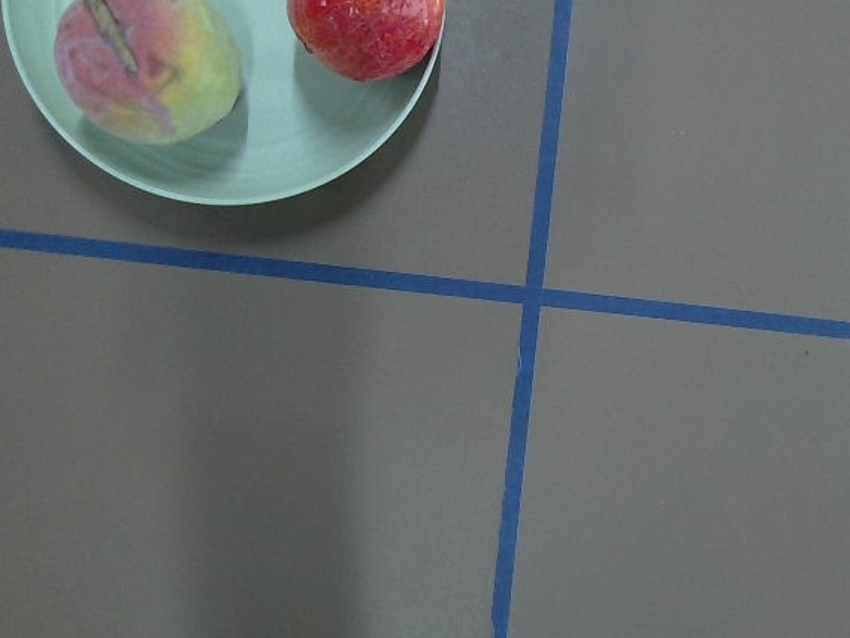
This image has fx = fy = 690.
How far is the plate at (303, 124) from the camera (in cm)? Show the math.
Real span ≈ 20.6 cm
Opposite edges: (21, 76), (427, 76)
Span in the image = 427 − 21 = 406 px
Distance from the camera = focal length × real span ÷ span in the image = 690 × 20.6 ÷ 406 = 35.0 cm
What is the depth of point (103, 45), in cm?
31.2
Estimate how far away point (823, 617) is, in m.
0.413
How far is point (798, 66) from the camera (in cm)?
42.0
